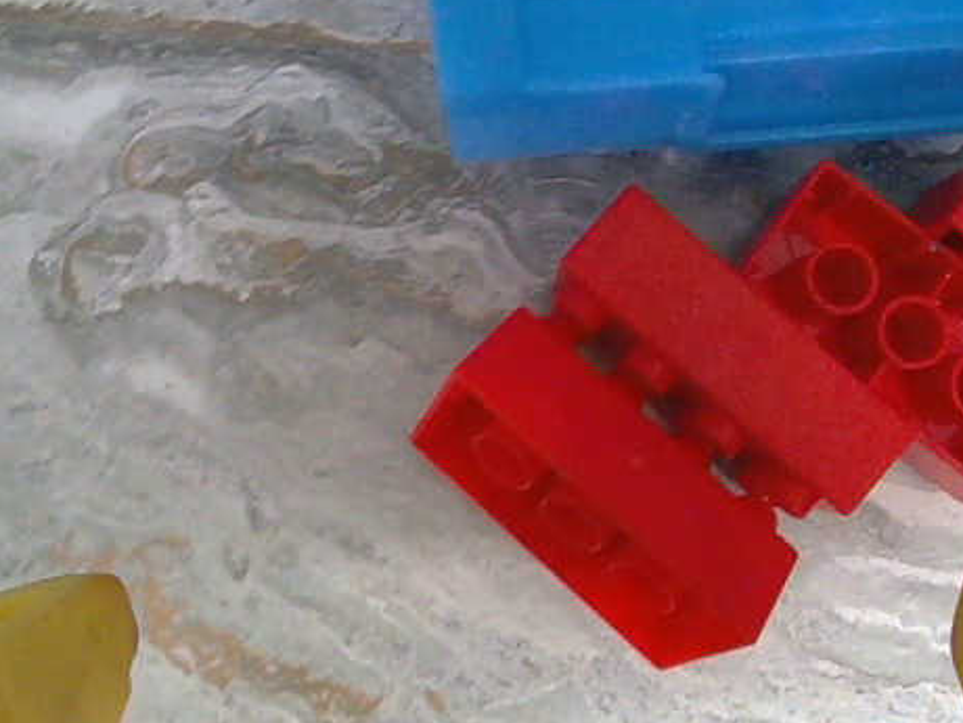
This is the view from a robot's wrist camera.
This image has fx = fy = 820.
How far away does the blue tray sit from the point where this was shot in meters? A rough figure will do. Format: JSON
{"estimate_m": 0.12}
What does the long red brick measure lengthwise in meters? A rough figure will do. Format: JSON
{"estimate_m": 0.06}
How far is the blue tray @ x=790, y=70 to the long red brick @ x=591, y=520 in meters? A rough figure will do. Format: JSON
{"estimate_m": 0.08}
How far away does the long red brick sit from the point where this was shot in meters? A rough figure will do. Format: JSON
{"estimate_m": 0.13}
